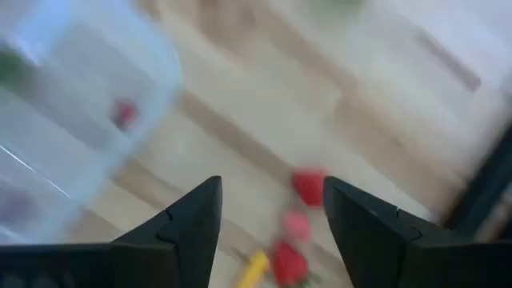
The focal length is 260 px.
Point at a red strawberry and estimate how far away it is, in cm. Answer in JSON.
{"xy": [290, 267], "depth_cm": 21.6}
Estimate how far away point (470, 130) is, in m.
0.25
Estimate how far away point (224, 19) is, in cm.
22.8
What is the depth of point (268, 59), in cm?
23.2
